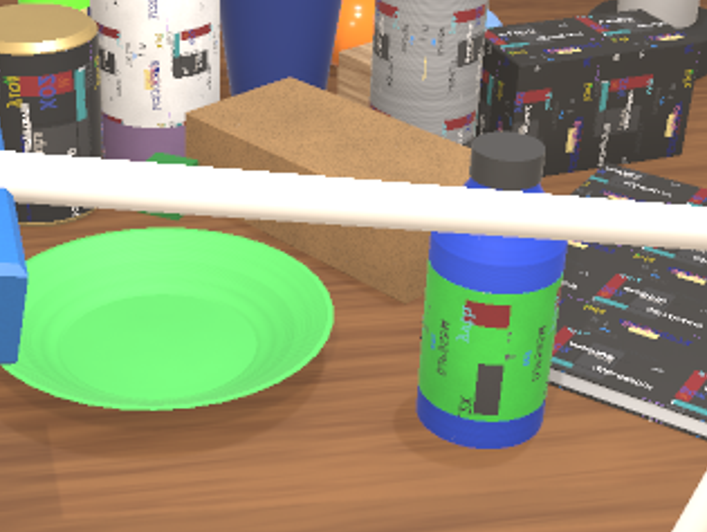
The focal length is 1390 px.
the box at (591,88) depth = 33.4 inches.
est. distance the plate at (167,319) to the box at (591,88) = 12.3 inches.
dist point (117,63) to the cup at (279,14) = 5.0 inches.
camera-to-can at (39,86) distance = 29.0 inches.
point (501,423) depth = 24.0 inches.
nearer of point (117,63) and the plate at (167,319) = The plate at (167,319).
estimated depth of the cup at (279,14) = 34.5 inches.
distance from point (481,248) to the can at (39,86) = 11.4 inches.
